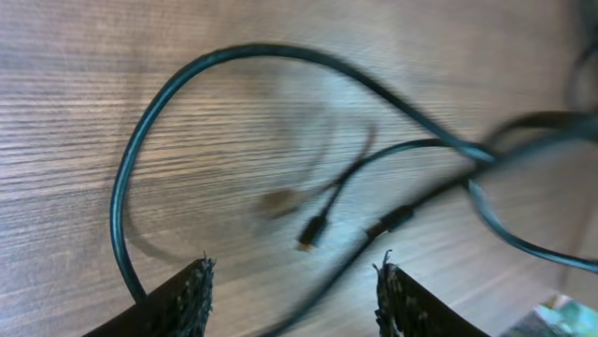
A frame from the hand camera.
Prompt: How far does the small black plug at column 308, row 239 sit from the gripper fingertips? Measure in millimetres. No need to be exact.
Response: around 131 mm

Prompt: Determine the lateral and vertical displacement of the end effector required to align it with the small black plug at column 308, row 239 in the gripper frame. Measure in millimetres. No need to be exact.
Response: right by 7 mm, then down by 73 mm

